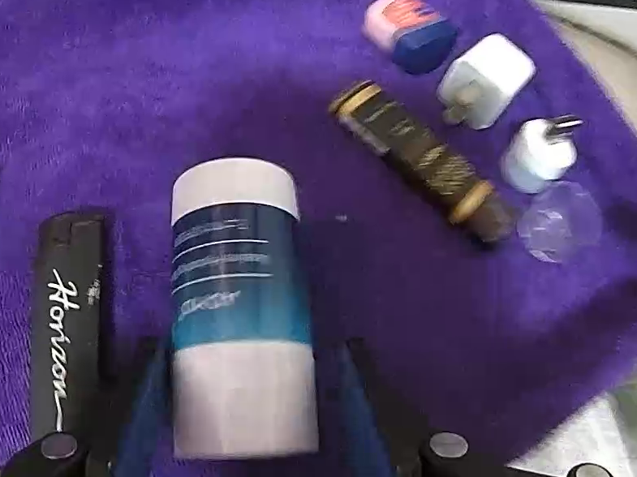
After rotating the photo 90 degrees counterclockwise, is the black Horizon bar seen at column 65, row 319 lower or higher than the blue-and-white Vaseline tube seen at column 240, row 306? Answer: lower
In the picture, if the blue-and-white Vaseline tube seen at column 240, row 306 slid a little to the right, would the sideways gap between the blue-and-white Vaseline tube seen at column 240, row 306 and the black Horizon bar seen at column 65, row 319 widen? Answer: yes
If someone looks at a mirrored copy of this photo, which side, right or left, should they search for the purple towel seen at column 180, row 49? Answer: right
